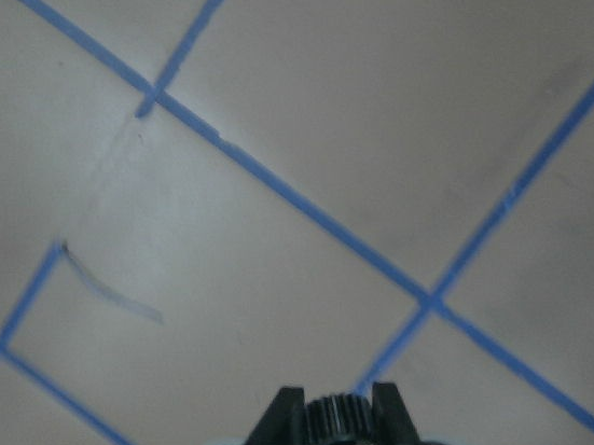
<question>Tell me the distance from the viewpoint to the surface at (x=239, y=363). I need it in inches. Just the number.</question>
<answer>15.1</answer>
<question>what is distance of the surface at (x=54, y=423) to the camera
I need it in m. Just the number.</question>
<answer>0.409</answer>
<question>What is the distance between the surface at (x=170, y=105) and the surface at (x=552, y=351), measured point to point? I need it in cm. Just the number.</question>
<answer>32.7</answer>
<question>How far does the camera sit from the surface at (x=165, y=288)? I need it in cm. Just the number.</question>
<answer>38.4</answer>
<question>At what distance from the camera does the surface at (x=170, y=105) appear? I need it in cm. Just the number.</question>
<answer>36.6</answer>
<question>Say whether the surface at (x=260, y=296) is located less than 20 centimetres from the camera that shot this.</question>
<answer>No</answer>
